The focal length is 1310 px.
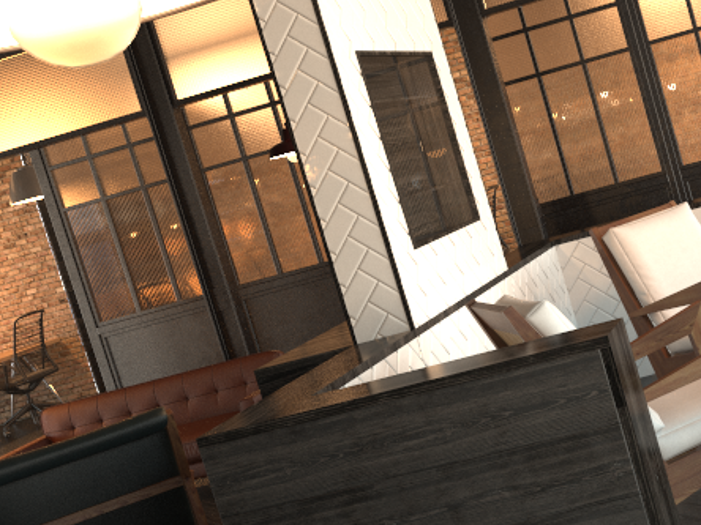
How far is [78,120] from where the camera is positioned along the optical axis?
338 inches

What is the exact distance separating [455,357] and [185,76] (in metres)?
3.78

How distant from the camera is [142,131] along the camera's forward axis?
9644 millimetres

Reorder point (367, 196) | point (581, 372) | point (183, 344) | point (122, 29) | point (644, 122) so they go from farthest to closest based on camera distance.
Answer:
point (183, 344) > point (644, 122) > point (367, 196) > point (581, 372) > point (122, 29)

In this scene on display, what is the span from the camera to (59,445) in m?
5.02

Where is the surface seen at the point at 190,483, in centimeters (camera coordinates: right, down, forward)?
(-55, 81, 515)

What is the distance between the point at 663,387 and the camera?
12.8 feet

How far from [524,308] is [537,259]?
2.55 m

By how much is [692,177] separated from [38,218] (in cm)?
802

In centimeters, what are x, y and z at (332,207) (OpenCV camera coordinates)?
(-5, -20, 481)

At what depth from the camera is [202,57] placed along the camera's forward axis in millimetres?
8244

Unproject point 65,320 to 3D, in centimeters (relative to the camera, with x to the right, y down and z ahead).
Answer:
(-276, 59, 1449)

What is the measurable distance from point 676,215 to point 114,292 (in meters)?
5.06

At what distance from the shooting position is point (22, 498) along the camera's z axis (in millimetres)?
5059

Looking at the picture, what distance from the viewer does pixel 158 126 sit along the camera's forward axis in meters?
8.41

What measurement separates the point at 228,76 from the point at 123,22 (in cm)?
721

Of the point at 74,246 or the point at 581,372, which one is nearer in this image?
the point at 581,372

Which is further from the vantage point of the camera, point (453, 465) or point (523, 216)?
point (523, 216)

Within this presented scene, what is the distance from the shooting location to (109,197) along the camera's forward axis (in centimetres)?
980

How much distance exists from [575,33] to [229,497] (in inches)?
213

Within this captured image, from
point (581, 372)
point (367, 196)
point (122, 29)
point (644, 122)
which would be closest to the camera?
point (122, 29)

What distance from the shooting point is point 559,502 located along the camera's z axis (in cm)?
345

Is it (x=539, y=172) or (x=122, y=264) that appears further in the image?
(x=122, y=264)
